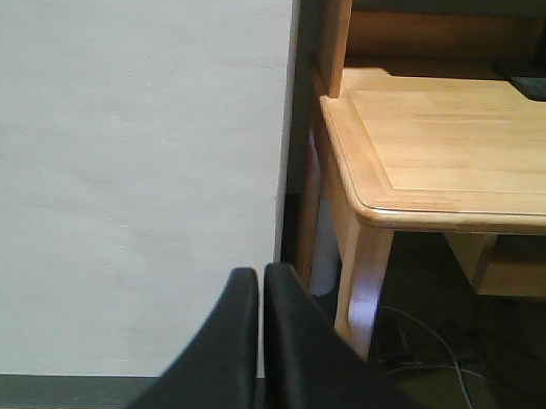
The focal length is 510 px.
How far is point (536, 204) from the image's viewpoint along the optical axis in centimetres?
54.0

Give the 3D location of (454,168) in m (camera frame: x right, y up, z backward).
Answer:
(0.207, 0.042, -0.595)

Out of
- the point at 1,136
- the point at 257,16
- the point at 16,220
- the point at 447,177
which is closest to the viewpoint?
the point at 447,177

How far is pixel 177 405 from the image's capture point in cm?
6.8

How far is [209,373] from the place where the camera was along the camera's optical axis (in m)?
0.08

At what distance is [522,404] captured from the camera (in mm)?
1221

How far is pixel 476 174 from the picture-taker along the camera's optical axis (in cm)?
58.5

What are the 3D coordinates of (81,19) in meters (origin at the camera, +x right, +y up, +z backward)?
(-0.256, 0.249, -0.677)

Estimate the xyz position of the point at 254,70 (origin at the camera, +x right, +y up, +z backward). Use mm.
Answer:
(-26, 191, -724)

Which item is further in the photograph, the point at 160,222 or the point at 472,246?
the point at 160,222

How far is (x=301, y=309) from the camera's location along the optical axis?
0.318ft

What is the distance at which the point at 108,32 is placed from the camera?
0.69m

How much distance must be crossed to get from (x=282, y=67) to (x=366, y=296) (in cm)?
33.5

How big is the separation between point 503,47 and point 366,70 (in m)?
0.27

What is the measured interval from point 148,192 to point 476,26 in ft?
2.11

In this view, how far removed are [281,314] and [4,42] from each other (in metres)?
0.74

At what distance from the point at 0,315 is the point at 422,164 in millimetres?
805

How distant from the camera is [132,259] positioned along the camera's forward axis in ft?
2.96

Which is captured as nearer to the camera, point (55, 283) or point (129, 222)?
point (129, 222)

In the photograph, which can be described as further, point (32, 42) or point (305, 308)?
point (32, 42)

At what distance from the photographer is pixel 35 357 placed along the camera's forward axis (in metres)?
1.02

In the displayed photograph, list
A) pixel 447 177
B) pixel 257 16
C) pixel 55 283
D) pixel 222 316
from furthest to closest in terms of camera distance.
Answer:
pixel 55 283 → pixel 257 16 → pixel 447 177 → pixel 222 316

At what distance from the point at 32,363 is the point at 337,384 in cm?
110.8
